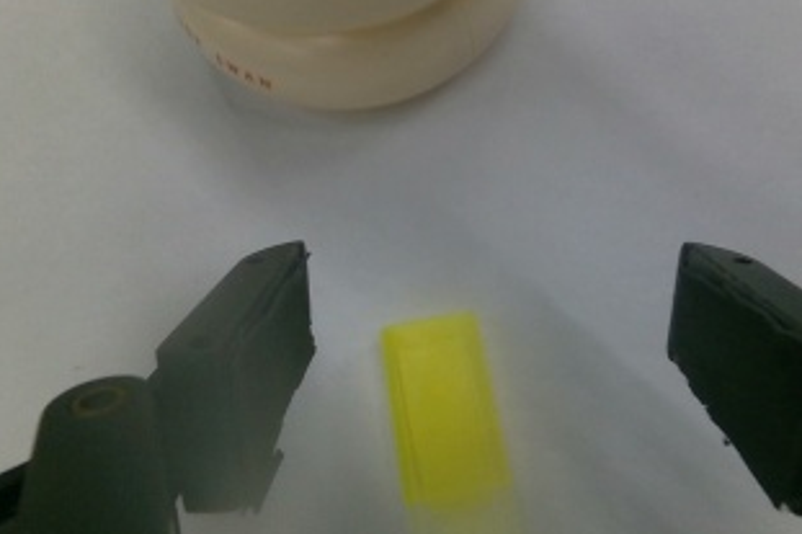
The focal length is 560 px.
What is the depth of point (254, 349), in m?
0.075
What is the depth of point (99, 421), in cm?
6.0
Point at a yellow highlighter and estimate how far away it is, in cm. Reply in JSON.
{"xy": [455, 468], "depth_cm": 12.4}
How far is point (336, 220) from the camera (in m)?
0.154
